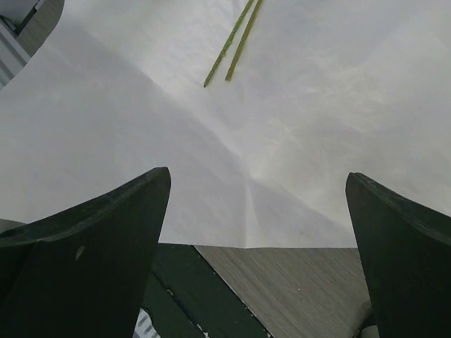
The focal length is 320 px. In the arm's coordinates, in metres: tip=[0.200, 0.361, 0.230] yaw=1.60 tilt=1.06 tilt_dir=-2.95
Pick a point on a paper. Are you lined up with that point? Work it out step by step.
Paper: at (364, 76)
Spot straight below the gripper: (312, 189)
Offset right in the picture ≈ 0.060 m
Offset up in the picture ≈ 0.122 m
Picture right, in the arm's axes = (cos(yaw), sin(yaw)) = (cos(1.60), sin(1.60)) = (-0.029, 1.000)
Picture up, in the arm's axes = (-sin(yaw), cos(yaw)) = (-1.000, -0.029)
Move = offset right · picture right + offset up · picture up = 0.060 · (-0.029, 1.000) + 0.122 · (-1.000, -0.029) = (-0.124, 0.056) m
New position = tip + move = (0.200, 0.361) + (-0.124, 0.056) = (0.076, 0.417) m
Distance to move = √((-0.124)² + 0.056²) = 0.136 m
Lined up (within 0.02 m)? 0.136 ≥ 0.02, so no
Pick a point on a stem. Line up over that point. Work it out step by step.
Stem: at (231, 36)
Spot straight below the gripper: (312, 189)
Offset right in the picture ≈ -0.096 m
Offset up in the picture ≈ 0.186 m
Picture right, in the arm's axes = (cos(yaw), sin(yaw)) = (cos(1.60), sin(1.60)) = (-0.029, 1.000)
Picture up, in the arm's axes = (-sin(yaw), cos(yaw)) = (-1.000, -0.029)
Move = offset right · picture right + offset up · picture up = -0.096 · (-0.029, 1.000) + 0.186 · (-1.000, -0.029) = (-0.183, -0.101) m
New position = tip + move = (0.200, 0.361) + (-0.183, -0.101) = (0.017, 0.260) m
Distance to move = √((-0.183)² + (-0.101)²) = 0.209 m
Already lined up (within 0.02 m)? 0.209 ≥ 0.02, so no
